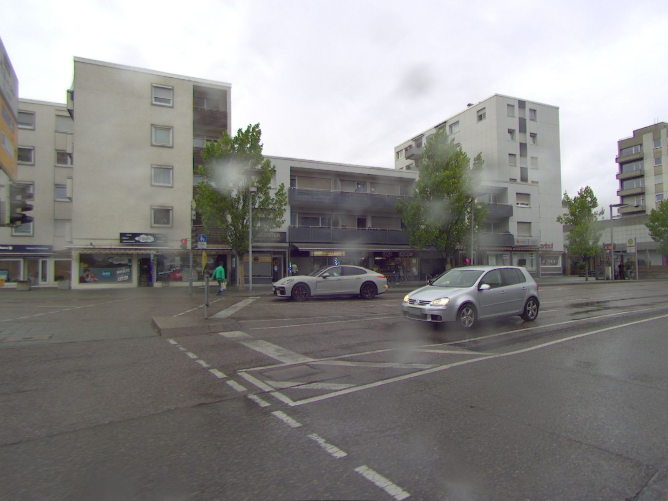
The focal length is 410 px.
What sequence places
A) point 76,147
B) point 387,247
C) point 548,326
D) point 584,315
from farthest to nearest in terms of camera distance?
point 387,247 > point 76,147 > point 584,315 > point 548,326

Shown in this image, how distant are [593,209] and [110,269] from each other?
130ft

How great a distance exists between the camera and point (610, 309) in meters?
12.4

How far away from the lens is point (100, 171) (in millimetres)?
27171

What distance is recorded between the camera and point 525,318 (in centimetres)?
1090

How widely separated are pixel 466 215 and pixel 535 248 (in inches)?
576

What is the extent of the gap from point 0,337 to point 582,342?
37.0 feet

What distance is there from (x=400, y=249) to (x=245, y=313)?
23845 mm

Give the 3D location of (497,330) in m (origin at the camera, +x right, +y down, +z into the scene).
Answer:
(3.64, 1.71, 9.11)

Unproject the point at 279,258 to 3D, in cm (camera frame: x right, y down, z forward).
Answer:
(-410, 58, 3135)

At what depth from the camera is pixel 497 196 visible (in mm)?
40533

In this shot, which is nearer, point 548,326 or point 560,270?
point 548,326

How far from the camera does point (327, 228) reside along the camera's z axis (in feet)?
103

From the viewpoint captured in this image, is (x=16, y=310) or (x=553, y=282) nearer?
(x=16, y=310)

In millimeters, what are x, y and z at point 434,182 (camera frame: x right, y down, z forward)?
(6931, -4493, 28297)

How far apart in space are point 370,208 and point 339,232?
4391 millimetres

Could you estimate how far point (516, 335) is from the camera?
8.71 meters

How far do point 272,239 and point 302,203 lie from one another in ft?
12.8

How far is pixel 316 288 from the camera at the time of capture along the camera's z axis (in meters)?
16.9

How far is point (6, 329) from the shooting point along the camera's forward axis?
8.92 metres

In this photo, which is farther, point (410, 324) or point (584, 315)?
point (584, 315)

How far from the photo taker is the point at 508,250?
1554 inches

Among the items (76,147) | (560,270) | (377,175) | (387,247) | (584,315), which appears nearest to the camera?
(584,315)
